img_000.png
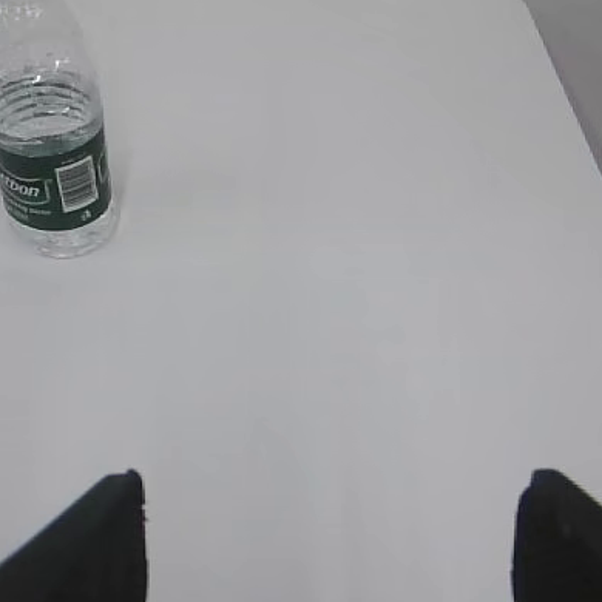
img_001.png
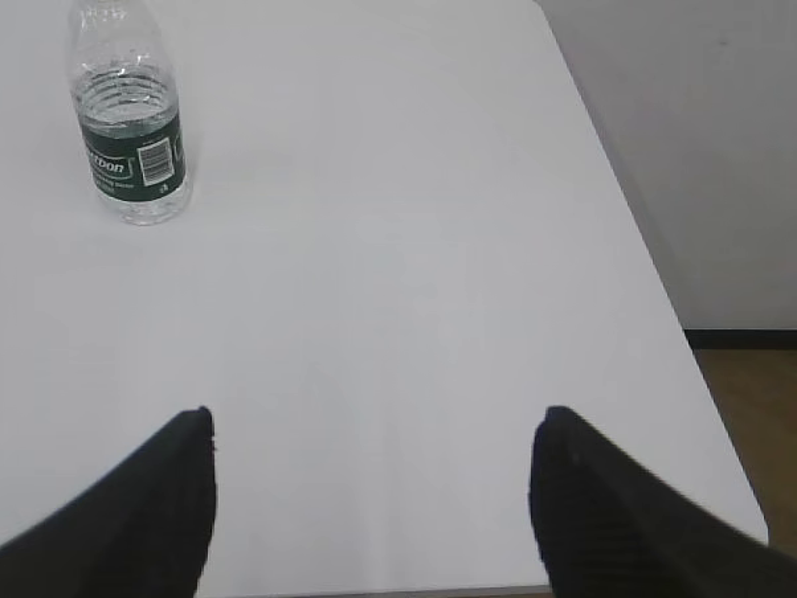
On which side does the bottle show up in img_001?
left
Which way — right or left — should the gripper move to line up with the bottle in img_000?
left
